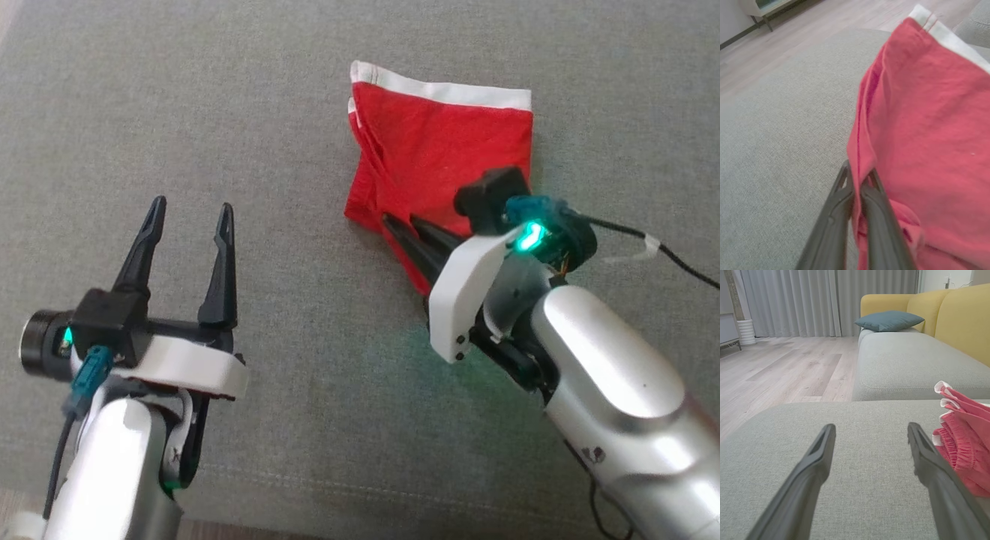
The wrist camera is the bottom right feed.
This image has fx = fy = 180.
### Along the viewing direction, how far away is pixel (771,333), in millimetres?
3672 millimetres.

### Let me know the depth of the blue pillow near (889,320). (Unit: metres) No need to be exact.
1.56 metres.

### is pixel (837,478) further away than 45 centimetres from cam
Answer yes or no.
No.

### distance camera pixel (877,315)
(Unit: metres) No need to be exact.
1.68 metres.

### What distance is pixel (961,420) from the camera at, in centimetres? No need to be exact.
19 centimetres.

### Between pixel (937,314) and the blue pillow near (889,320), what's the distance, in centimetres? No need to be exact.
39 centimetres.

